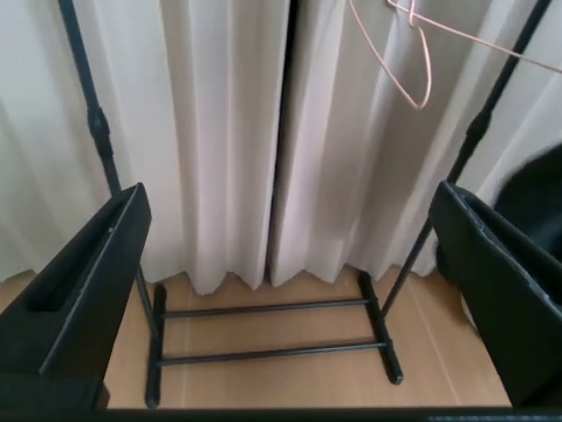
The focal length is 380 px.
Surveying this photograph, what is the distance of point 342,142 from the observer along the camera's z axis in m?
1.024

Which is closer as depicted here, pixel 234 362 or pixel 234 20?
pixel 234 20

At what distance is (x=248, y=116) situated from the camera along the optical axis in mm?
940

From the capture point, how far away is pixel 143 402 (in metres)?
1.121

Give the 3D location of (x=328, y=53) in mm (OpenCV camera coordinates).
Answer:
(103, -349, 853)

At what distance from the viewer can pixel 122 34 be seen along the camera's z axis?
0.758m

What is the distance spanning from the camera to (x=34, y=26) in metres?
0.752

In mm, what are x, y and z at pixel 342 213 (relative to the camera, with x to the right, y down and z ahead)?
(183, 8, 1178)

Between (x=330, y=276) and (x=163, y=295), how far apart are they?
0.612 meters

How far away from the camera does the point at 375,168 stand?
117.4 centimetres

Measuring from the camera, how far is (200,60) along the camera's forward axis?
79.9cm

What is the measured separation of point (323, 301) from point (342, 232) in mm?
317

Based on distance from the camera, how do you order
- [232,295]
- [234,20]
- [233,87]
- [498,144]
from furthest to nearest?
[232,295] → [498,144] → [233,87] → [234,20]

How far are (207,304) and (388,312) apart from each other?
65.6 cm

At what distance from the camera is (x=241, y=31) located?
31.58 inches

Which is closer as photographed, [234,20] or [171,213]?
[234,20]

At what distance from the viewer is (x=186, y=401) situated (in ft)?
3.736

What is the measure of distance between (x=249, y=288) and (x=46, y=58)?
96.5cm

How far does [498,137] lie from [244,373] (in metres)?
1.014

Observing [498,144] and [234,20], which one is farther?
[498,144]

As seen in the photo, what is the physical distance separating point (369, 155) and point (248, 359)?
0.746 metres

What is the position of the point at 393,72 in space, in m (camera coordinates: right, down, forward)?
(0.259, -0.321, 0.898)

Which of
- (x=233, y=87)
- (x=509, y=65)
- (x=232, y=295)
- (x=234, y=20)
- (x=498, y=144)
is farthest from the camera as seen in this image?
(x=232, y=295)
